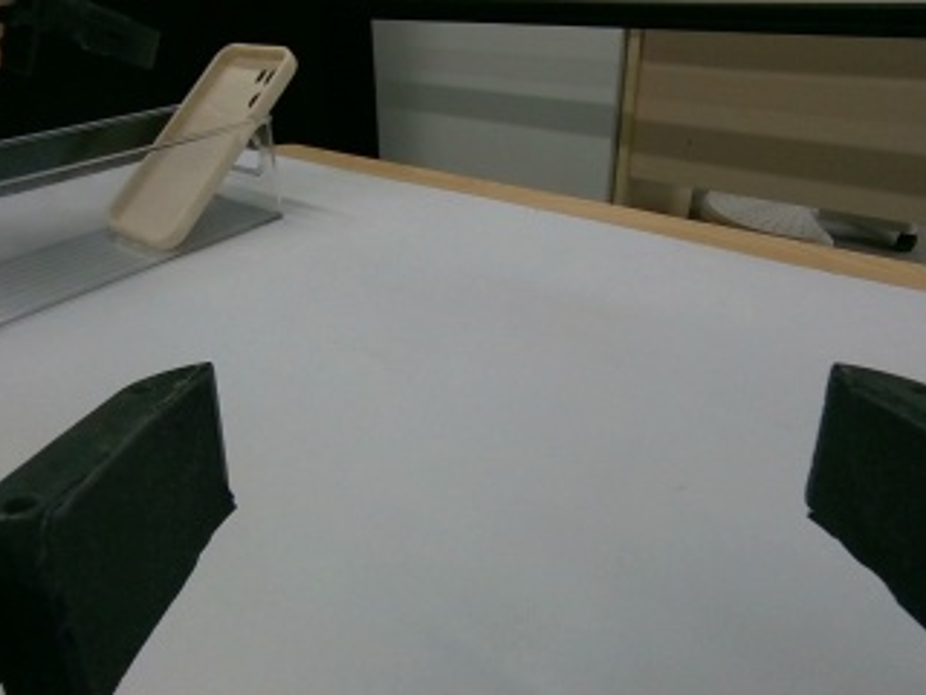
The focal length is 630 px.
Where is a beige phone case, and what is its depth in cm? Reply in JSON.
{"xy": [172, 183], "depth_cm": 42.1}
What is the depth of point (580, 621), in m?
0.182
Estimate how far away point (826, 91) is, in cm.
119.3
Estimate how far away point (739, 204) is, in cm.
183.1
